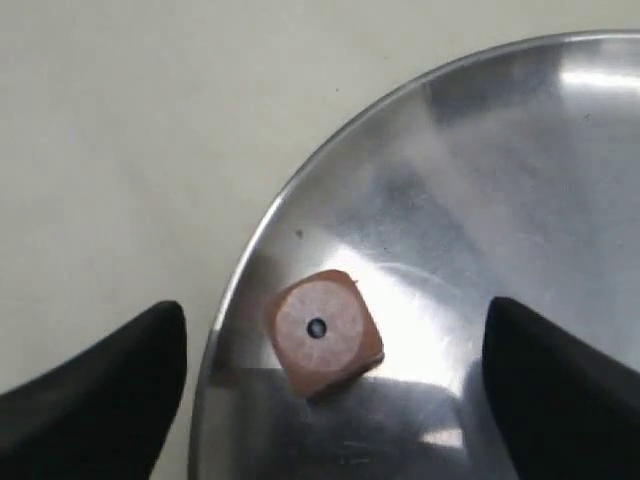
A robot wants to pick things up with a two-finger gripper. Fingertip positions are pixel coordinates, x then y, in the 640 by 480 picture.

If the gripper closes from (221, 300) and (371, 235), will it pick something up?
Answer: No

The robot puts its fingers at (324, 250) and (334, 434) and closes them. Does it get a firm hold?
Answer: Yes

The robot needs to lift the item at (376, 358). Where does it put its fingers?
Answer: [[245, 371], [403, 300]]

